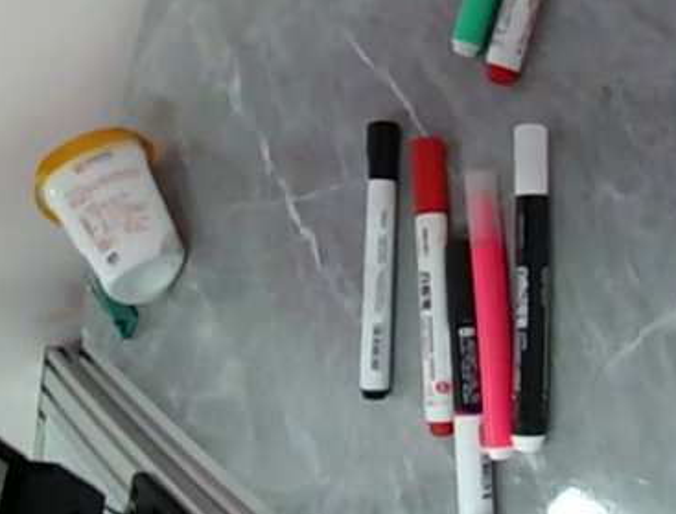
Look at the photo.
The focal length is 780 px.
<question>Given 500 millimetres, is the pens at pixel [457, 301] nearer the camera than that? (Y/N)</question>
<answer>Y</answer>
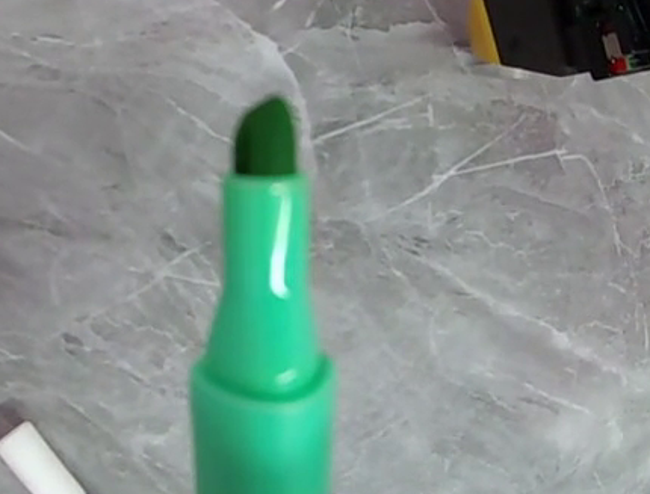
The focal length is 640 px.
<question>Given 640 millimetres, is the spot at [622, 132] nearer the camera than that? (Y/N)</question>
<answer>Y</answer>
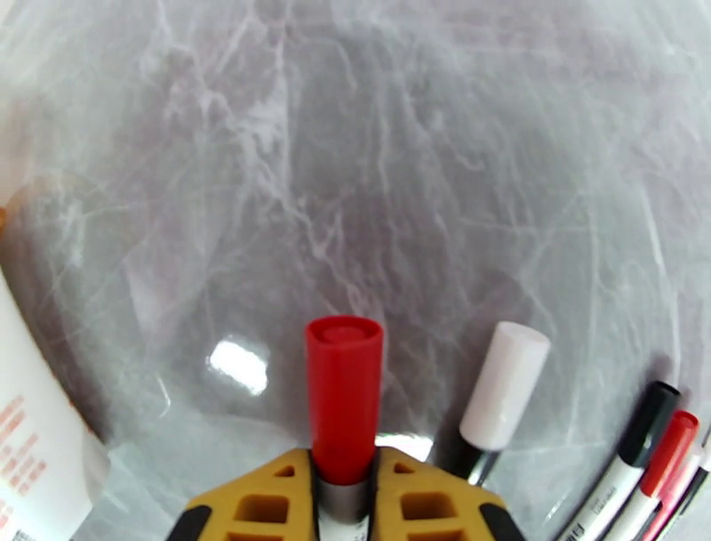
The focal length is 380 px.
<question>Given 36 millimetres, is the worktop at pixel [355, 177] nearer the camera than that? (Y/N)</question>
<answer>N</answer>
